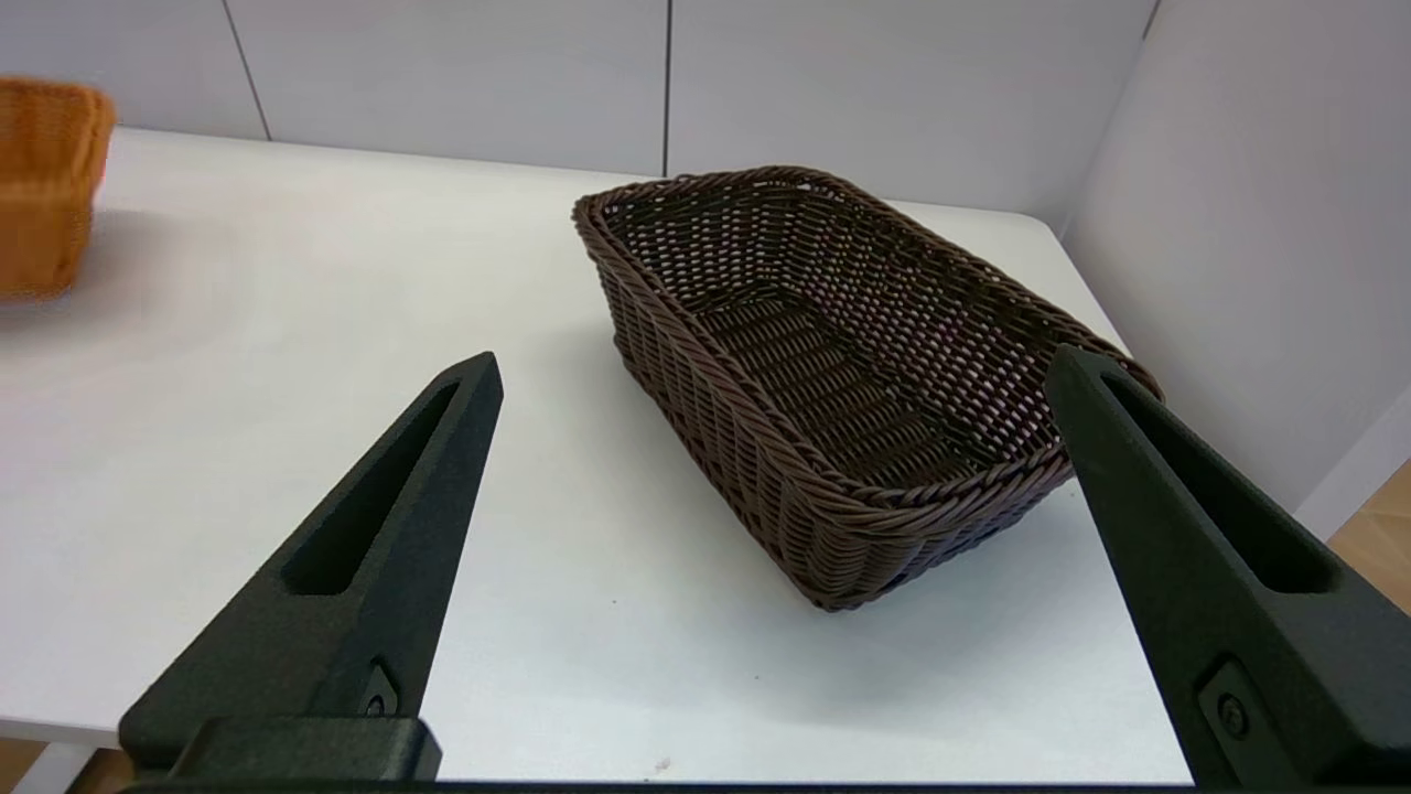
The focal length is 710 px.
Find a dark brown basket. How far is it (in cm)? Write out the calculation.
Pixel: (839, 364)
Endpoints: (688, 451), (945, 239)
Apparent span = √((945 - 688)² + (451 - 239)²) = 333 px
Physical span ≈ 19.4 cm
Depth = focal length × physical span / apparent span = 710 × 19.4 / 333 = 41.4 cm
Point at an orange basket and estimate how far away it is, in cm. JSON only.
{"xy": [45, 199], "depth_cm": 43.9}
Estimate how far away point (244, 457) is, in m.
0.375
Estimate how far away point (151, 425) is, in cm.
39.0
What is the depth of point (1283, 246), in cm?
41.1
